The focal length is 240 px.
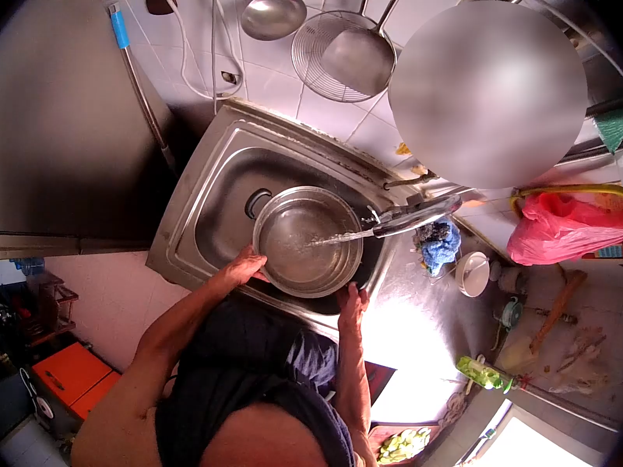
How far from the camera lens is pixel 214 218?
0.72 m

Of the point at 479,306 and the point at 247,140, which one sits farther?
the point at 479,306

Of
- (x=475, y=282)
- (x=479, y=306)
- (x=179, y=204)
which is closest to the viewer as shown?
(x=179, y=204)

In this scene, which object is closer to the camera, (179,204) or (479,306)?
(179,204)

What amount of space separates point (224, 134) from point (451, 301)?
3.025 ft

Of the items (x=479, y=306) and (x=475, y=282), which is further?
(x=479, y=306)

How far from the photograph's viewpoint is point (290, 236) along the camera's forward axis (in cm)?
76.5

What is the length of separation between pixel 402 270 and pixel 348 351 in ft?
1.03

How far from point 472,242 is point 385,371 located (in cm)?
57.9

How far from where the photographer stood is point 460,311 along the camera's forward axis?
0.73m

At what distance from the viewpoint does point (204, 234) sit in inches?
27.60

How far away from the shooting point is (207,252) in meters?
0.70

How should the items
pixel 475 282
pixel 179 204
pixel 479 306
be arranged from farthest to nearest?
pixel 479 306
pixel 475 282
pixel 179 204

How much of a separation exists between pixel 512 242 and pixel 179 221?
89.8 cm

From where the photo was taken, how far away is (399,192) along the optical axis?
67.9cm

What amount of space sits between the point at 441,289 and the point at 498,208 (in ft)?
1.13

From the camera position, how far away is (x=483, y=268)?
67.7 cm

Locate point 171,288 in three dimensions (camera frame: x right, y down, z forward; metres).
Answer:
(-0.857, 0.334, 1.257)

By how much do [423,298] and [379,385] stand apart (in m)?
0.36

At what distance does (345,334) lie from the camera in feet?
1.74

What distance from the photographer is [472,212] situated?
0.71m

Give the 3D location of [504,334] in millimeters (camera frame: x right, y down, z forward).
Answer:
(866, 436, 733)

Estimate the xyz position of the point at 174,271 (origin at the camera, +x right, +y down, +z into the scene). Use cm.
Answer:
(-38.1, 10.4, 58.4)
